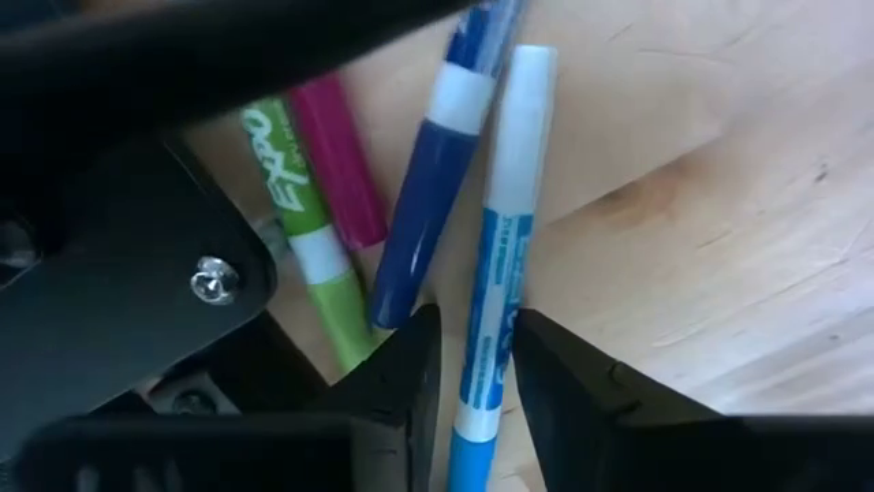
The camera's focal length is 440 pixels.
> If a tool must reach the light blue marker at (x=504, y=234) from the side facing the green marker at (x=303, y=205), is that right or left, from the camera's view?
left
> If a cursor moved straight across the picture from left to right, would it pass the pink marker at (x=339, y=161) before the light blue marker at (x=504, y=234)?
yes
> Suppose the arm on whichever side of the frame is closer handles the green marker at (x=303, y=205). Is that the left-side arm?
yes
